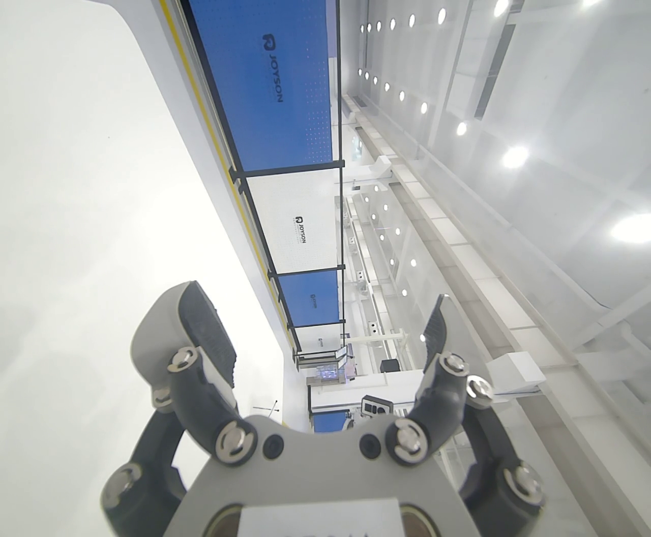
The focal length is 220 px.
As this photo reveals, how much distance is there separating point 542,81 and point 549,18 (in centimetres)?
53.8

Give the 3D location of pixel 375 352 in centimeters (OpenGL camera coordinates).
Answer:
(117.6, -165.8, -450.2)

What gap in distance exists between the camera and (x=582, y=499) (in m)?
2.173

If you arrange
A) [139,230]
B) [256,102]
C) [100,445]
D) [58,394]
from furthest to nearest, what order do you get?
1. [256,102]
2. [139,230]
3. [100,445]
4. [58,394]

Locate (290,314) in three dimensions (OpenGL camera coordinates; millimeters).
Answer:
(-294, -517, -2611)

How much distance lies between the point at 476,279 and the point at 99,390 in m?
3.762

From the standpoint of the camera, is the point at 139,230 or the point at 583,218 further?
the point at 583,218

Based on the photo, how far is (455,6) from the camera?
10.684 ft

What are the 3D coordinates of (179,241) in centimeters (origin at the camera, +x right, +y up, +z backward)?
(-19.5, 4.0, -32.3)

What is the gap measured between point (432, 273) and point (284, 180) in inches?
135.58

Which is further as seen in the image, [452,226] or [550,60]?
[452,226]

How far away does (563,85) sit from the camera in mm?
2185

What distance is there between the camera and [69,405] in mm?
174

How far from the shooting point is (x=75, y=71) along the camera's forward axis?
19.1cm

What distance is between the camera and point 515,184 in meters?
2.762

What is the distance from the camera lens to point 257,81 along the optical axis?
138.9 centimetres

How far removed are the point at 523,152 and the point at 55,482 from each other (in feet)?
12.763

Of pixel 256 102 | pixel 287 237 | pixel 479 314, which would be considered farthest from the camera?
pixel 479 314

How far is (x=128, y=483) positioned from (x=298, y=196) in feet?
6.036

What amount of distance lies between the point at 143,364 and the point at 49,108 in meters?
0.226

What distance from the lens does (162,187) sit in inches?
11.52

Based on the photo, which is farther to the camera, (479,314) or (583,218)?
(479,314)

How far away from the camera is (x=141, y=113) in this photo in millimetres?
263
